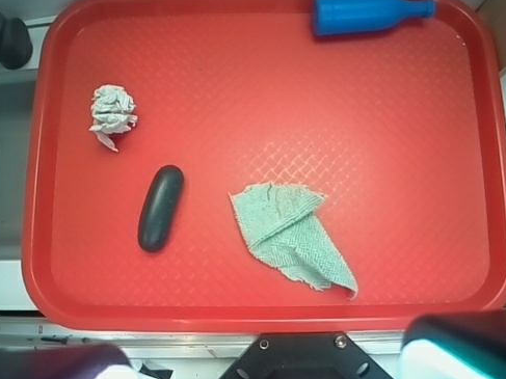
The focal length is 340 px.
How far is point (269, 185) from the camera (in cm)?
32.9
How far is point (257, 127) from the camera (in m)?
0.337
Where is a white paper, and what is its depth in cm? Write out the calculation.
Location: (112, 112)
Edge pixels: (96, 135), (126, 90)
Apparent size = √((126 − 96)² + (135 − 90)²) = 54 px
True size ≈ 5.2 cm
Distance = focal length × true size ÷ apparent size = 340 × 5.2 ÷ 54 = 32.7 cm
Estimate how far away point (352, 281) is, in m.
0.315
